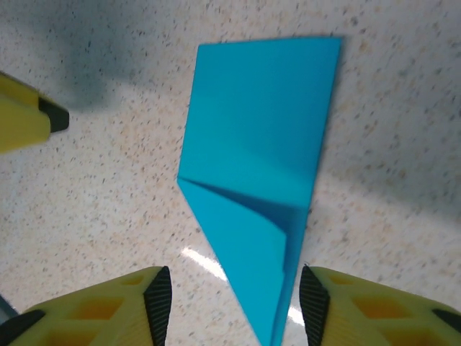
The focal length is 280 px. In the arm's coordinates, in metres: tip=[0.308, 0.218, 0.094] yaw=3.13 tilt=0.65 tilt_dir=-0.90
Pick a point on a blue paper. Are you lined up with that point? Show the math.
Blue paper: pixel (261, 93)
Going straight down, the gripper lands at: (296, 236)
Offset right in the picture ~ -0.021 m
Offset up in the picture ~ 0.090 m
Picture right, in the arm's axes = (cos(yaw), sin(yaw)) = (cos(3.13), sin(3.13)) = (-1.000, 0.012)
Picture up, in the arm's axes = (-sin(yaw), cos(yaw)) = (-0.012, -1.000)
Move = offset right * picture right + offset up * picture up = -0.021 * (-1.000, 0.012) + 0.090 * (-0.012, -1.000) = (0.020, -0.090) m
Target = tip + move = (0.308, 0.218) + (0.020, -0.090) = (0.328, 0.128) m
Length of the move = sqrt(0.020**2 + (-0.090)**2) = 0.092 m
Lined up (within 0.02 m)? 0.092 >= 0.02, so no
